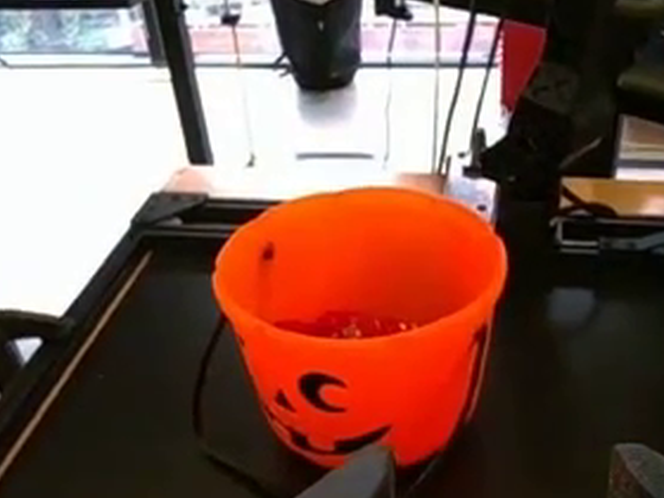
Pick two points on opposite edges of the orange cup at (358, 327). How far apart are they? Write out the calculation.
Physical size: about 14.5 cm
Opposite edges: (233, 327), (489, 327)
Size in the image = 489 - 233 = 256 px
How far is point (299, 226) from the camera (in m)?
0.531
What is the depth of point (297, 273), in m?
0.542
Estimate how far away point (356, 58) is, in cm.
316.5
